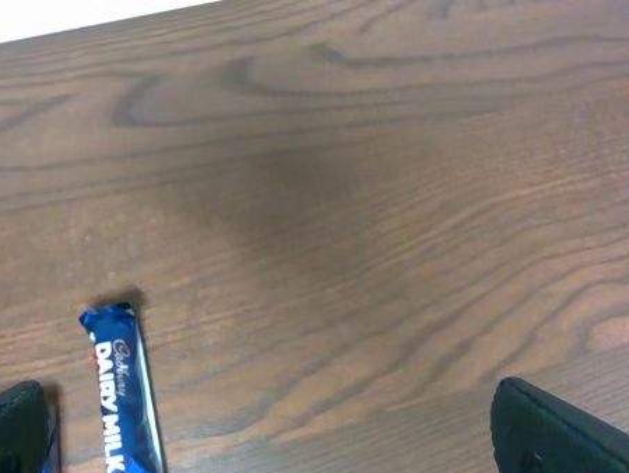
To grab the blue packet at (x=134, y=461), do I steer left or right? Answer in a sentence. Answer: To bring the tool in line with the blue packet at (x=134, y=461), nudge it left.
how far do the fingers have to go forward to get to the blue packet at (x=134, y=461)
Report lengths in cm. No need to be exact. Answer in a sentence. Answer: The gripper's remaining advance to be level with the blue packet at (x=134, y=461) is 11 centimetres.
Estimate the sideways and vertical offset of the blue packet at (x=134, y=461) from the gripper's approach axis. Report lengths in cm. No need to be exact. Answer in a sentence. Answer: Aligning the claw with the blue packet at (x=134, y=461) in the gripper frame takes 7 centimetres left and 15 centimetres down.
